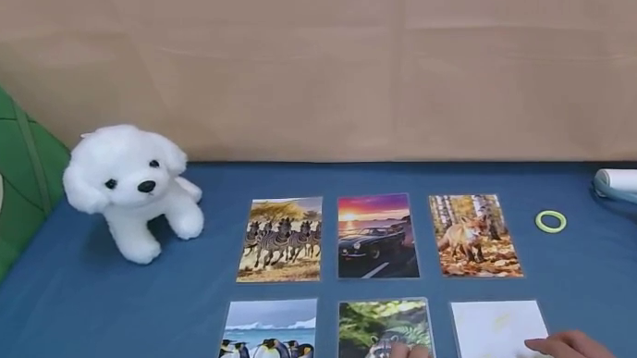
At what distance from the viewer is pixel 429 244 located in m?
0.591

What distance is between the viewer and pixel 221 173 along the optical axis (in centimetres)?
71.2

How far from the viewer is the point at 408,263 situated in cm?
57.2

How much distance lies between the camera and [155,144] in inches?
21.38

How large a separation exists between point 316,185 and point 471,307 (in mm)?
302

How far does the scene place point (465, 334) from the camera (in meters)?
0.487

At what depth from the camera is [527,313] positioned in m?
0.501

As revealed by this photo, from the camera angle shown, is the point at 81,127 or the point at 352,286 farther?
the point at 81,127

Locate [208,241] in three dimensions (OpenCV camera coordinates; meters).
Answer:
(-0.148, 0.094, 0.622)

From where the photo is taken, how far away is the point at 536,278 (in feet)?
1.761

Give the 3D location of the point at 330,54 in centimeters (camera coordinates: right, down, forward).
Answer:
(1.6, -17.0, 53.9)

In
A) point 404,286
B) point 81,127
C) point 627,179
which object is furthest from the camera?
point 81,127

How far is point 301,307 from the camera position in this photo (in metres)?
0.534

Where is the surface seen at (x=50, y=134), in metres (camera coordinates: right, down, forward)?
(-0.390, -0.072, 0.693)

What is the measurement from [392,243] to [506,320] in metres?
0.178

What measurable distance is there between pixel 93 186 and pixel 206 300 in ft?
0.640

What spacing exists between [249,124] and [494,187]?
1.275ft

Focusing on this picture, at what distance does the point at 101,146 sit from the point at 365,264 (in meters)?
0.341

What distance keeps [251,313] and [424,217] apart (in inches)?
10.82

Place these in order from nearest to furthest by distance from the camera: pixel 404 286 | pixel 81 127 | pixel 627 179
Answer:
pixel 404 286, pixel 627 179, pixel 81 127

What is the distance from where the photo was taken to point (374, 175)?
69.6 centimetres

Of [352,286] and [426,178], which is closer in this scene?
[352,286]
